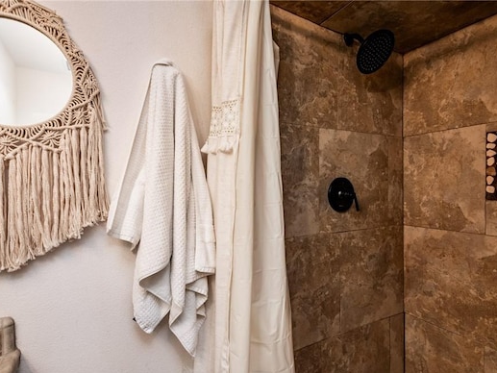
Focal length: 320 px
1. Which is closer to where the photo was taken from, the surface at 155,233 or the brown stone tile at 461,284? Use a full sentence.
Of the surface at 155,233 and the brown stone tile at 461,284, the camera is closer to the surface at 155,233.
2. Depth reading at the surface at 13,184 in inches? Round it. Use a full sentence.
Measured from the camera, the surface at 13,184 is 31 inches away.
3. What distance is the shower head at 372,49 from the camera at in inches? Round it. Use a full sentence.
Relative to the camera, the shower head at 372,49 sits at a depth of 44 inches.
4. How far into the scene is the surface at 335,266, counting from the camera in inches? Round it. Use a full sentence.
Along the camera's viewing axis, the surface at 335,266 is 48 inches out.
